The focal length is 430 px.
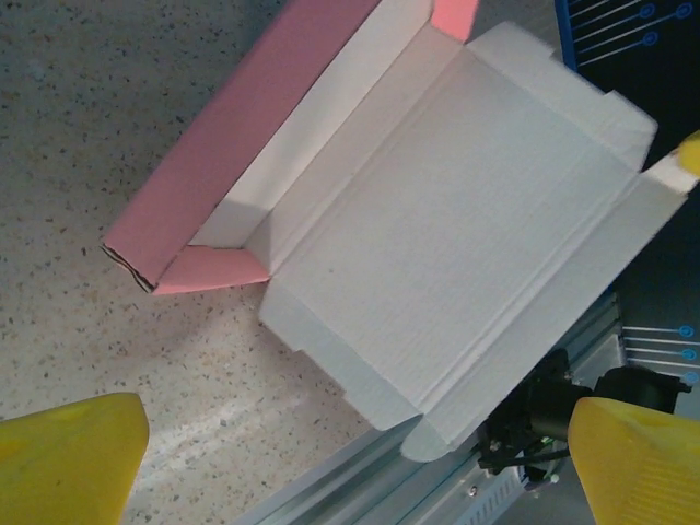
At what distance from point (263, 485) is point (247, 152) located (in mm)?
229

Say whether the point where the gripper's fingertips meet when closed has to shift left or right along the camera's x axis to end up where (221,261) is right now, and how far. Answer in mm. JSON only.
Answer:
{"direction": "left", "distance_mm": 74}

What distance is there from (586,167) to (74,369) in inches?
11.92

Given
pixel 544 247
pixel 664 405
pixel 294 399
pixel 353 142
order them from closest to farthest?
1. pixel 544 247
2. pixel 353 142
3. pixel 294 399
4. pixel 664 405

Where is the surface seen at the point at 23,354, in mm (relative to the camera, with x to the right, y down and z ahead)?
(-162, 46, 209)

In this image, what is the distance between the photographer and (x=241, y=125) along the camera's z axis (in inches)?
6.48

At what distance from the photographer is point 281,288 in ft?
0.904

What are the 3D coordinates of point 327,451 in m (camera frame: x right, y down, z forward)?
(-0.017, 0.143, 0.321)

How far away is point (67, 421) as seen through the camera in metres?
0.076

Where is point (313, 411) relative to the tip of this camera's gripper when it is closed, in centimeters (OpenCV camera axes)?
(-2.8, 7.7, 22.1)

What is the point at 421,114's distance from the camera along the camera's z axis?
261 mm

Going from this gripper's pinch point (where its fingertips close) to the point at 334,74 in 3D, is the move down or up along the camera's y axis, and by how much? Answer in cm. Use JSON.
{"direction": "up", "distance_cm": 13.3}

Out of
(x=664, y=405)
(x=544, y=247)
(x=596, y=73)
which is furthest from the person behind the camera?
(x=596, y=73)

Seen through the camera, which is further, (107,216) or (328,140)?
(328,140)

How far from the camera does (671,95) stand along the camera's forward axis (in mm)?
584

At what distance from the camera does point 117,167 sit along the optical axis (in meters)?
0.239

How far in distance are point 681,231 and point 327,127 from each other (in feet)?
1.994

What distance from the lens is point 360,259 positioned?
265mm

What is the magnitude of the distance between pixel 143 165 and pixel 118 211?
0.031m

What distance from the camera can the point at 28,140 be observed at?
214 millimetres

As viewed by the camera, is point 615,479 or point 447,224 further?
point 447,224

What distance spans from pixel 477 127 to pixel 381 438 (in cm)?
25.7

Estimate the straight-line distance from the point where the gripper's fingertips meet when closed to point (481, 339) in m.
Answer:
0.172

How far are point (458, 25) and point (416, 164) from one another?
0.280 ft

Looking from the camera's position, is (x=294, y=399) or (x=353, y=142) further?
(x=294, y=399)

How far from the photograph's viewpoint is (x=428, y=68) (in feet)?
0.853

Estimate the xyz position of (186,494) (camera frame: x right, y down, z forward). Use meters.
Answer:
(-0.099, 0.141, 0.255)
